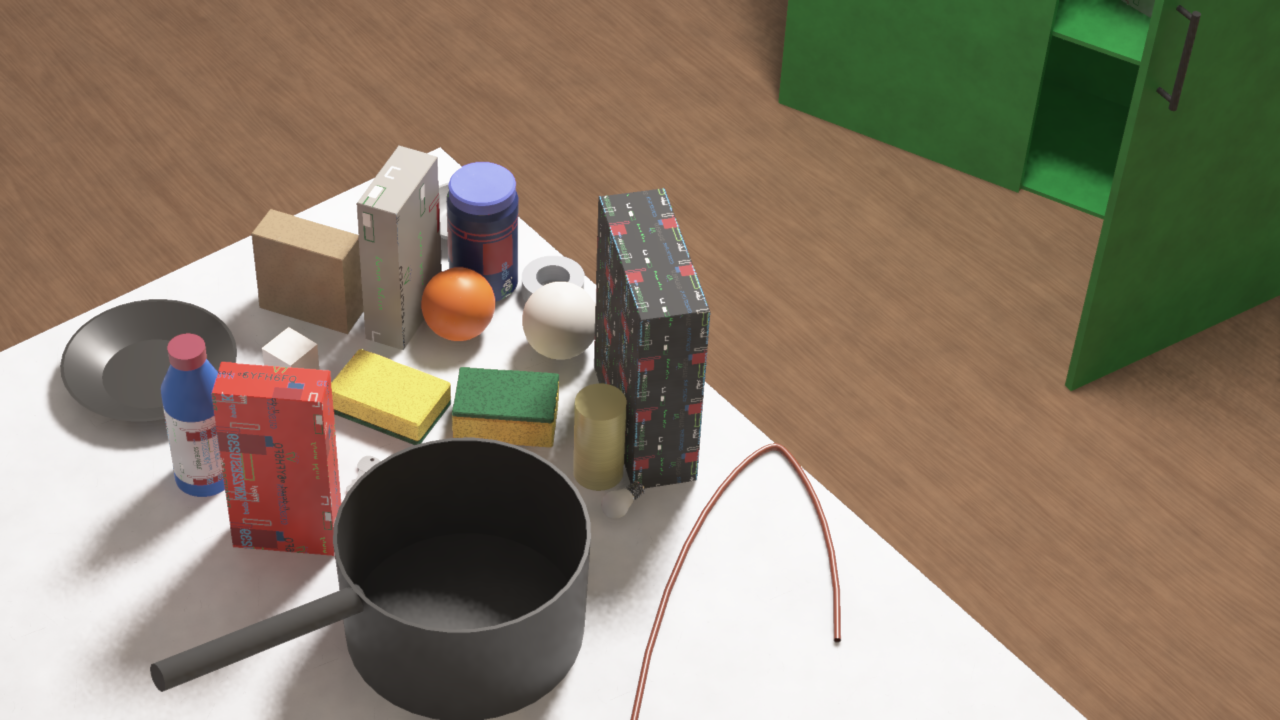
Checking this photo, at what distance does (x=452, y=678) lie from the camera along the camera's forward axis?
1.75 meters

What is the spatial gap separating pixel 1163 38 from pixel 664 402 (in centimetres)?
121.9

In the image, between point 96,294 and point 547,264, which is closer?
point 547,264

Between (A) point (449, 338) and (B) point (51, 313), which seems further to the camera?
(B) point (51, 313)

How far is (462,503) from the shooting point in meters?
1.90

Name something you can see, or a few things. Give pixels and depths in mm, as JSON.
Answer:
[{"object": "cylinder", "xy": [599, 436], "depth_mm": 1921}]

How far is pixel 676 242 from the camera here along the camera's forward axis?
189.5 cm

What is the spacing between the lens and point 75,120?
3.64 meters

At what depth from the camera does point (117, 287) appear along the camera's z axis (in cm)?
336.9

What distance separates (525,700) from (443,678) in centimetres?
7.9

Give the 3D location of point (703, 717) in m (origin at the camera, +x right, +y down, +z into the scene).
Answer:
(0.050, 0.281, 1.803)

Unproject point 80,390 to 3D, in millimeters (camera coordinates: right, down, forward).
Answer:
(-490, 27, 2008)

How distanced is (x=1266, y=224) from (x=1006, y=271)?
39.2 cm

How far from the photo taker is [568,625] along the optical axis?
1.78 meters

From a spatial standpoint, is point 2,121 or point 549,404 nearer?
point 549,404

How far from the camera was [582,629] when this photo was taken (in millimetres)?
1832

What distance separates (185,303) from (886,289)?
155.2 centimetres

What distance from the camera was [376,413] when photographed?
199.3 cm
